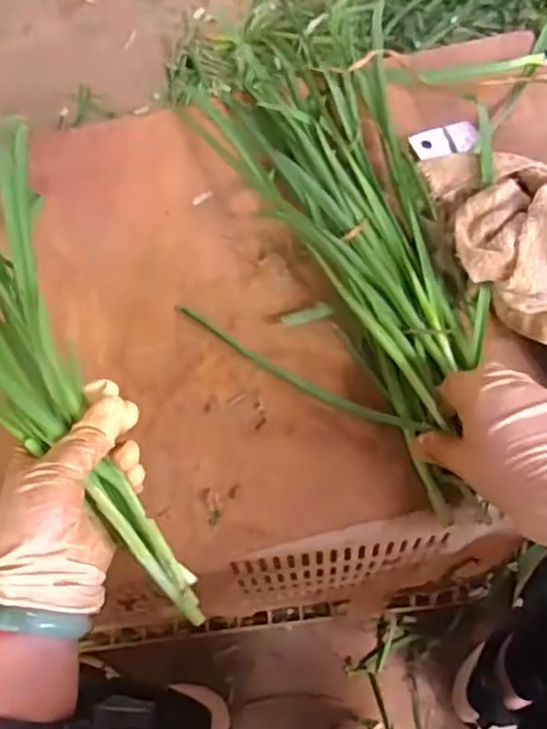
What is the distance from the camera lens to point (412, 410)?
48.6 cm

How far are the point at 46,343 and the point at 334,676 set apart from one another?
1.848 ft

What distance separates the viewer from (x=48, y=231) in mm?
576

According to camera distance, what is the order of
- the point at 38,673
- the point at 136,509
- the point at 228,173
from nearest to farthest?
1. the point at 38,673
2. the point at 136,509
3. the point at 228,173

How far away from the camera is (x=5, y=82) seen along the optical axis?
115.0cm

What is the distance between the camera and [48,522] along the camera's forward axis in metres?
0.364

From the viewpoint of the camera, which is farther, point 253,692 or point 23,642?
point 253,692

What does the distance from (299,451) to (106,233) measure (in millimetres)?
250

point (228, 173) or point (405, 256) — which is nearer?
point (405, 256)

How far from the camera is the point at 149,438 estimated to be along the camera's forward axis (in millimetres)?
495

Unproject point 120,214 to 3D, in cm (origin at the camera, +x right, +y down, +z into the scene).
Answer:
(-12.9, -12.4, 58.2)

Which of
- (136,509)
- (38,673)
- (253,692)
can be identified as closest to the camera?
(38,673)

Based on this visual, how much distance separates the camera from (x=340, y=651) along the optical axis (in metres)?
0.776

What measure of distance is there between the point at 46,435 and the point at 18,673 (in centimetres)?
13.5

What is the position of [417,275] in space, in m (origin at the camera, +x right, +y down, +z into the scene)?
(0.110, -0.067, 0.515)

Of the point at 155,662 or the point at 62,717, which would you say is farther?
the point at 155,662

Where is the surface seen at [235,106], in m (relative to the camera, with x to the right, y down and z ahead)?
(-0.032, -0.224, 0.609)

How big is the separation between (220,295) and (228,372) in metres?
0.068

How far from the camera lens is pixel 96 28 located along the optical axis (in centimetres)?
120.1

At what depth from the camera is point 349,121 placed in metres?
0.588

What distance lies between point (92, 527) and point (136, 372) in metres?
0.154

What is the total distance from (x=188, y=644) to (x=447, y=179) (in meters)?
0.575

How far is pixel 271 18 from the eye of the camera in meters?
1.195
